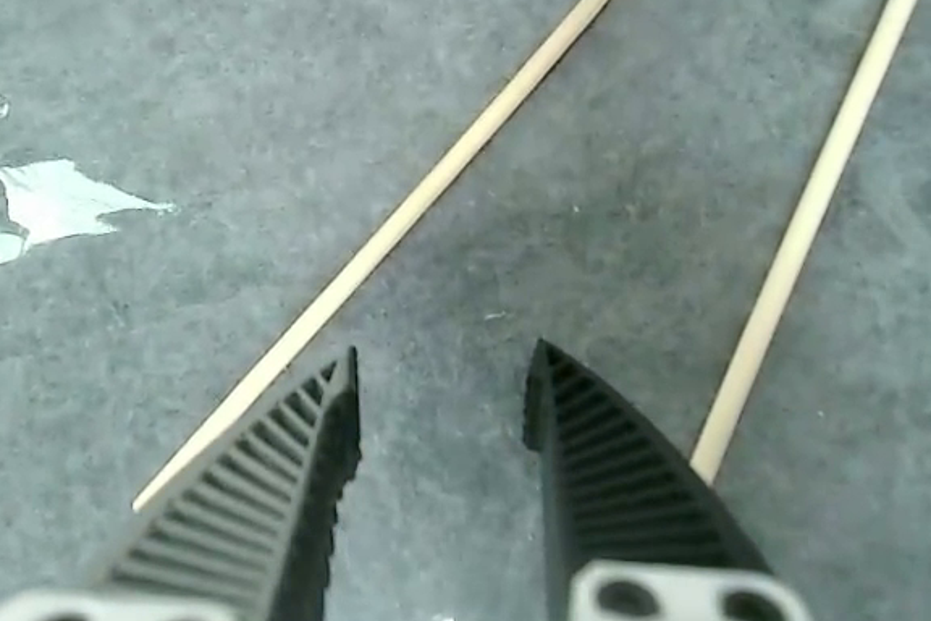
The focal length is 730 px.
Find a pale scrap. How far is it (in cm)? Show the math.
Location: (50, 202)
Edge pixels: (65, 159), (80, 233)
Size in the image = √((80 − 65)² + (233 − 159)²) = 76 px
True size ≈ 1.7 cm
Depth = focal length × true size / size in the image = 730 × 1.7 / 76 = 16.3 cm
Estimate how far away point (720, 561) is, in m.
0.079
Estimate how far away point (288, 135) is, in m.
0.160
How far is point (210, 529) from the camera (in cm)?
8.6
